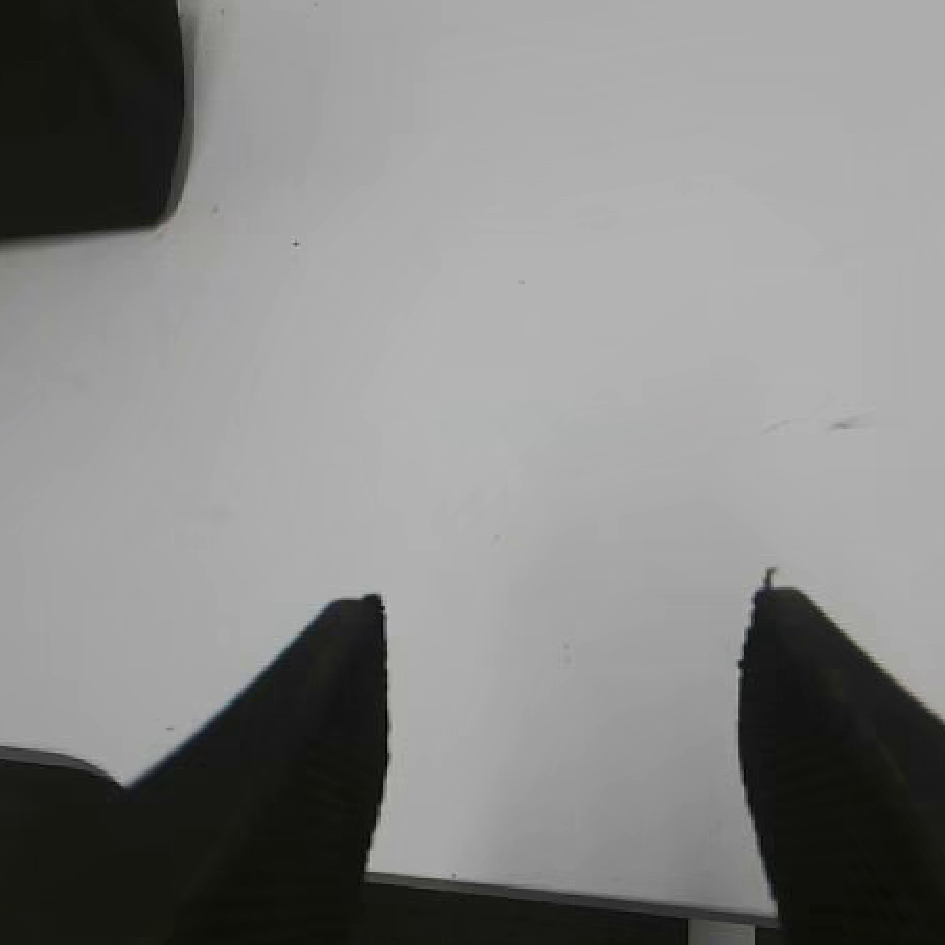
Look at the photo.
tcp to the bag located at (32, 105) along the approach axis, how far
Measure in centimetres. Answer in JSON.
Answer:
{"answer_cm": 31.3}
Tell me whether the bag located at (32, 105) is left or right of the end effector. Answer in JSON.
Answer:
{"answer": "left"}
